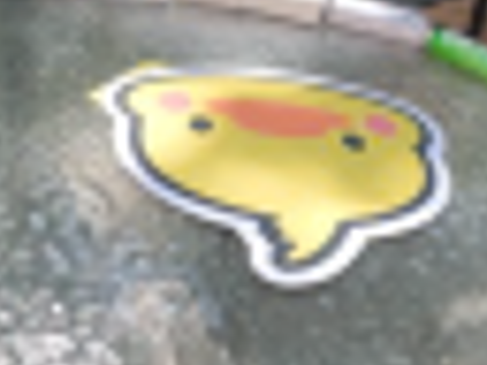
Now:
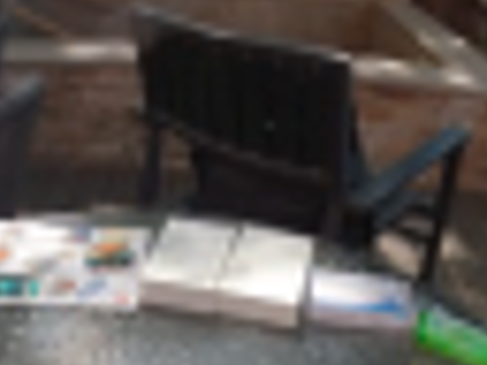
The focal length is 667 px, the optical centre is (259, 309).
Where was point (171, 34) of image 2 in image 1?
out of view
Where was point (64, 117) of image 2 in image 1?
out of view
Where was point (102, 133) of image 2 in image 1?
out of view
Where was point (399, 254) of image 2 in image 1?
hidden
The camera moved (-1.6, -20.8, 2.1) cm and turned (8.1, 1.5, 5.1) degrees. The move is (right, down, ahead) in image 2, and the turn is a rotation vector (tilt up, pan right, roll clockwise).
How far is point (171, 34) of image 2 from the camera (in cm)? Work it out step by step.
Same point in image 1: out of view, so can't triangulate
Depth by eye ≈ 110.1 cm
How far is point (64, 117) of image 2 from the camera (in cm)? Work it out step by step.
Same point in image 1: out of view, so can't triangulate
Depth by eye ≈ 236.4 cm
